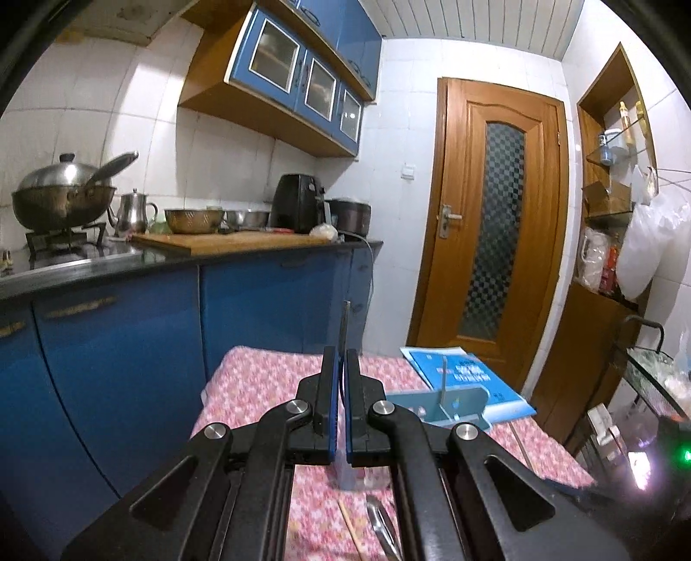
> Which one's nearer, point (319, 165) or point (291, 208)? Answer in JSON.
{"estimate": "point (291, 208)"}
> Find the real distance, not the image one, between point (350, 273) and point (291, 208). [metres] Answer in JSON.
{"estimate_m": 0.43}
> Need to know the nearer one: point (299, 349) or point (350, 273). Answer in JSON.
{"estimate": "point (299, 349)"}
